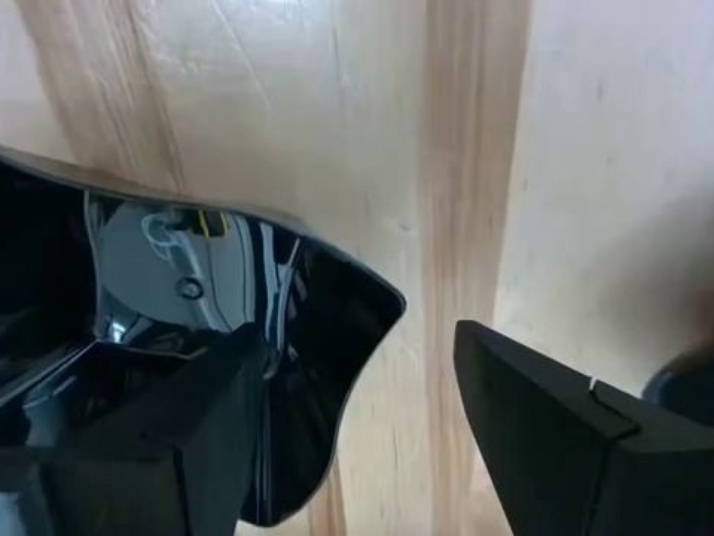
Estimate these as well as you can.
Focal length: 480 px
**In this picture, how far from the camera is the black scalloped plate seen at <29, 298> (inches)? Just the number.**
4.3

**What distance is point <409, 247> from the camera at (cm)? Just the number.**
11.6

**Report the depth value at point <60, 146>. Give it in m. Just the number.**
0.105

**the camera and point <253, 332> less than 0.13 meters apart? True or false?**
true

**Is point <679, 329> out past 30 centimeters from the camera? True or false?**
false

